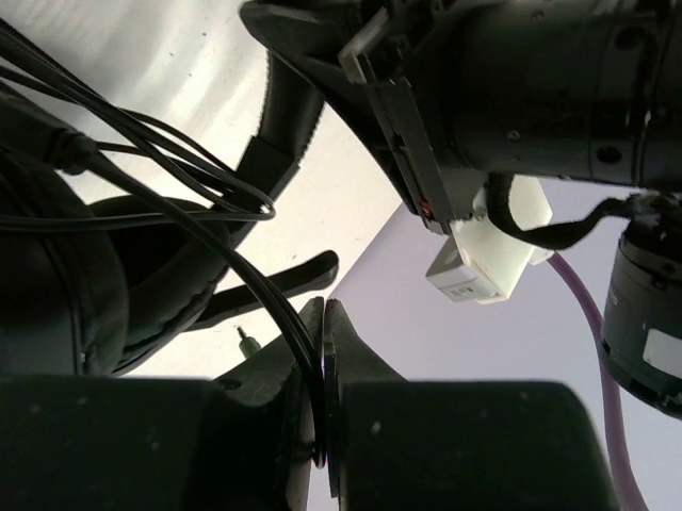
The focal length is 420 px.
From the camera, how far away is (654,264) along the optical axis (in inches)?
4.73

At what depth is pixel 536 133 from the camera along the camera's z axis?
0.12 meters

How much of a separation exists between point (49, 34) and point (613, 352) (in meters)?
0.26

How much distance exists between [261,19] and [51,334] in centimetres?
14.4

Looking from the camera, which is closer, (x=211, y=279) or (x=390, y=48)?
(x=390, y=48)

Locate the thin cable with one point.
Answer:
[266, 293]

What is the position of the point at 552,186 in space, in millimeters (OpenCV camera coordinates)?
(334, -119, 657)

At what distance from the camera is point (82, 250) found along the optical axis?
11.9 cm

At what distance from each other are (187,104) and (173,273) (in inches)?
5.47

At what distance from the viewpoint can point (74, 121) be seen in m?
0.21

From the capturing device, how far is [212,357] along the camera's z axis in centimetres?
51.8

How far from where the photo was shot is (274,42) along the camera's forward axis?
181 millimetres

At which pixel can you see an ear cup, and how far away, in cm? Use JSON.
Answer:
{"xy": [65, 277], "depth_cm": 11.4}

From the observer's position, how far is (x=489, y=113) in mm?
130

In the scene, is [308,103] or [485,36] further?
[308,103]

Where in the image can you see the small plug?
(248, 344)

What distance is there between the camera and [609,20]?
10.6cm

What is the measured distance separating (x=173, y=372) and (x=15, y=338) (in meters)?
0.39

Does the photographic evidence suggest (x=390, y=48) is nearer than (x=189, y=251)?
Yes

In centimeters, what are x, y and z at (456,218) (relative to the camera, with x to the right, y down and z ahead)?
(4.6, -1.7, 16.8)
